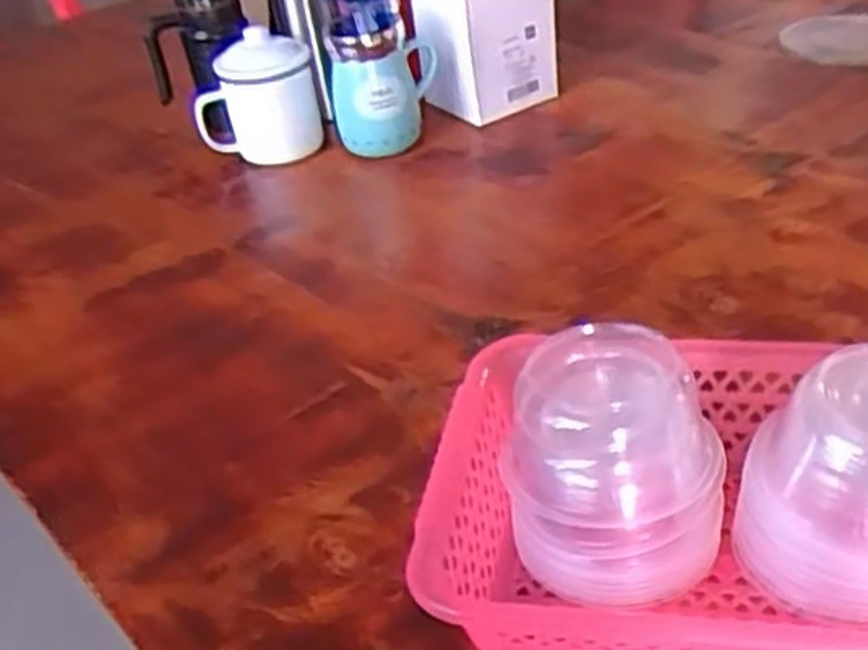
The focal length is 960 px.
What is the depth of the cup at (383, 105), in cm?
97.3
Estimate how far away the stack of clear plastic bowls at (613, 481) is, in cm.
51.3
